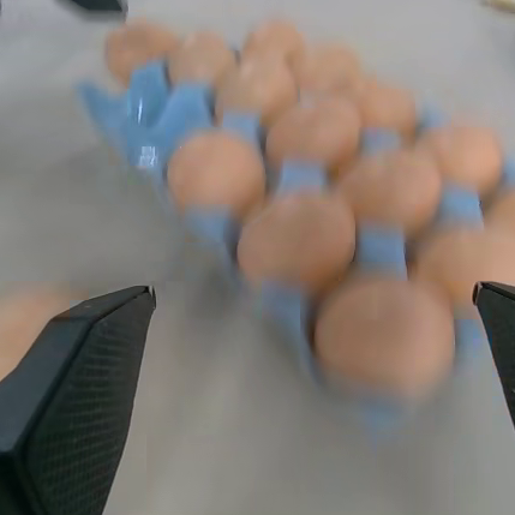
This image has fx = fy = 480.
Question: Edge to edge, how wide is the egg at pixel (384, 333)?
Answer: About 44 millimeters, judging by the image.

